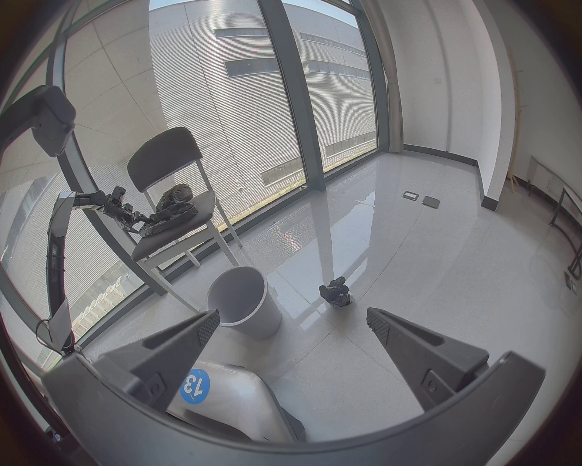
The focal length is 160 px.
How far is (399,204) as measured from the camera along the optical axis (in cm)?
97.7

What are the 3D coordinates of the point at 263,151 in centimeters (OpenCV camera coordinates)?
(-20.4, -62.5, 109.7)

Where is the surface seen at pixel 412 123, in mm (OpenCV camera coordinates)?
(1691, -1541, 1530)

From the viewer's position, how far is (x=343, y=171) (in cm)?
158.5

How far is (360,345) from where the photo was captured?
0.468 m

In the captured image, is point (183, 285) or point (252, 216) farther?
point (252, 216)

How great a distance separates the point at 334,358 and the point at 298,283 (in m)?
0.368

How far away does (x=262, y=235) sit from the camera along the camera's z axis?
1.096m

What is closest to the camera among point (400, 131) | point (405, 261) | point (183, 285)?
point (405, 261)

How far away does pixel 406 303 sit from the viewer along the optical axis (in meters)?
0.515

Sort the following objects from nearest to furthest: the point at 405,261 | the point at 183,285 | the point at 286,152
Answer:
the point at 405,261
the point at 183,285
the point at 286,152

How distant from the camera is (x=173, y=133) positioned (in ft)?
1.829

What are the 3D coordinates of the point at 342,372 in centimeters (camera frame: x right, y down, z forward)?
(17.8, 47.2, 41.4)

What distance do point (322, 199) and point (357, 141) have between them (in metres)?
1.105

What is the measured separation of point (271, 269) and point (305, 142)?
101.6 cm

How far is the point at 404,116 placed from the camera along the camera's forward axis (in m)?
1.556

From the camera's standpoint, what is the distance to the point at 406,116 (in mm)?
1532

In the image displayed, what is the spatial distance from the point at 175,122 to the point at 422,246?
1.571 m

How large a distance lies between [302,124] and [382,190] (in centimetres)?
83.4

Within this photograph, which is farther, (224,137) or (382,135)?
(382,135)

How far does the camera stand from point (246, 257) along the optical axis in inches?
37.83

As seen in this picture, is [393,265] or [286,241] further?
[286,241]

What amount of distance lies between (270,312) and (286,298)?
21.5cm
